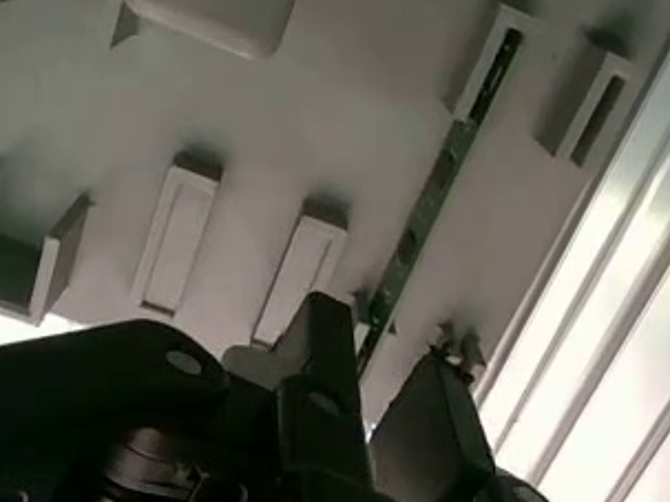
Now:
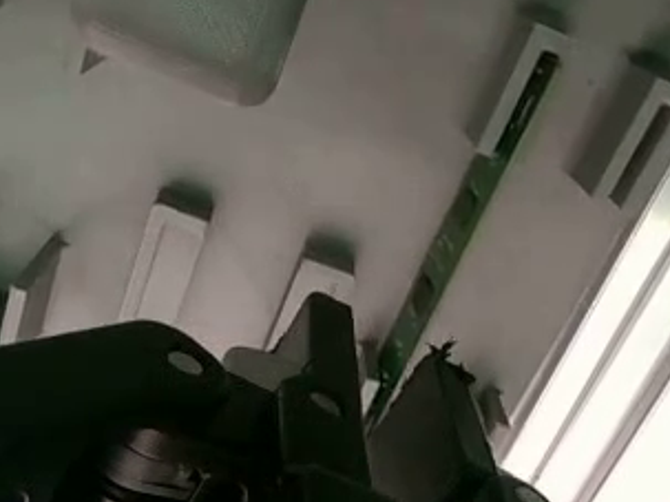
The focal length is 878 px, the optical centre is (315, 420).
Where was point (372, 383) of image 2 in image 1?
[363, 327]
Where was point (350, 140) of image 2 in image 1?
[343, 110]
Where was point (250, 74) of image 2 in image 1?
[260, 32]
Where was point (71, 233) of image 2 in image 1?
[97, 193]
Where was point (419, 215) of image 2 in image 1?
[404, 177]
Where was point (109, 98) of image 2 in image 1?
[131, 72]
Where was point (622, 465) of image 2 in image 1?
[590, 409]
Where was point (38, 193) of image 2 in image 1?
[67, 157]
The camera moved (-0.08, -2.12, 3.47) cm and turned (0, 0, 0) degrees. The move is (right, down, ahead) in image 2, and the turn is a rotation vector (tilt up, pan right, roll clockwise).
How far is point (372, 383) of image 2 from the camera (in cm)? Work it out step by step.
Same point in image 1: (363, 327)
Lens distortion: small
Without the rotation = (363, 327) rotated by (0, 0, 0) degrees = (363, 327)
Shift in y = 327 − 383 = -56 px
Pixels from centre = 327 − 420 = -93 px
Depth = (focal length × move down − pixels from centre × move ahead) / shift = (878 × (-2.12) − (-93) × 3.47) / (-56) = (-1861.36 − (-322.71)) / (-56) = -1538.65 / (-56) = 27.5 cm
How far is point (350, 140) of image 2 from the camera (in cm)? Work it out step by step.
Same point in image 1: (343, 110)
Lens distortion: small
Without the rotation = (343, 110) rotated by (0, 0, 0) degrees = (343, 110)
Shift in y = 110 − 140 = -30 px
Pixels from centre = 110 − 420 = -310 px
Depth = (focal length × move down − pixels from centre × move ahead) / shift = (878 × (-2.12) − (-310) × 3.47) / (-30) = (-1861.36 − (-1075.7)) / (-30) = -785.66 / (-30) = 26.2 cm
